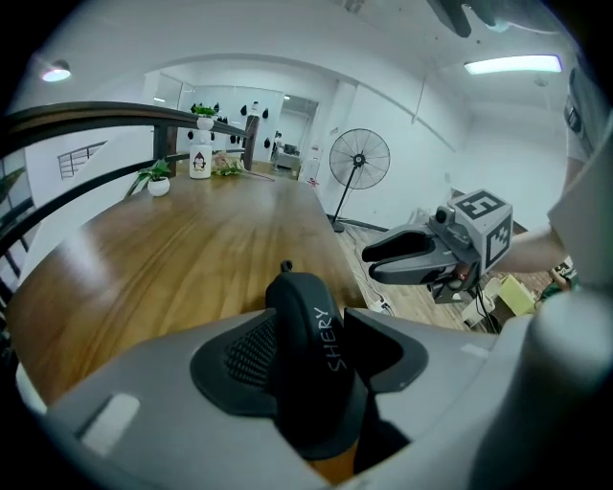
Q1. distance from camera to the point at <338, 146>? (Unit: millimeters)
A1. 1627 mm

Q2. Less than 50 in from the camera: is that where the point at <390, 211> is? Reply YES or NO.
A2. NO

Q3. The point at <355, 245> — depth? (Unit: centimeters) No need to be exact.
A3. 199 cm

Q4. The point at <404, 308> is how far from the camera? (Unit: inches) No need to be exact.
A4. 49 in

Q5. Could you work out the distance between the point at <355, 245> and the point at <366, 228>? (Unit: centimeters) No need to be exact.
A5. 86 cm

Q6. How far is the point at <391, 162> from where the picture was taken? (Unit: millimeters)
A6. 1967 mm

